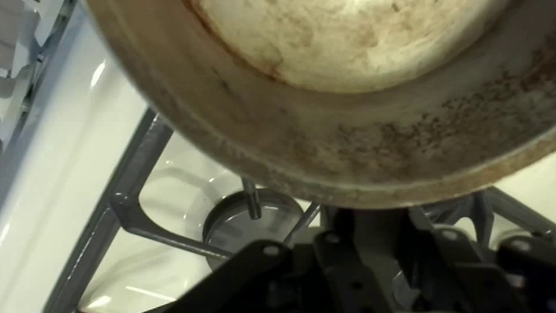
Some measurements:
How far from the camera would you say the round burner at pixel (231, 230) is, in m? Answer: About 0.307 m
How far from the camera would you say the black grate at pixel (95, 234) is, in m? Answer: About 0.288 m
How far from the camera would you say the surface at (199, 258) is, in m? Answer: About 0.348 m
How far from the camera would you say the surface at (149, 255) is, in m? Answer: About 0.336 m
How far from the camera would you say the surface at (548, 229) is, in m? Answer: About 0.377 m
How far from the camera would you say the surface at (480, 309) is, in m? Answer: About 0.087 m
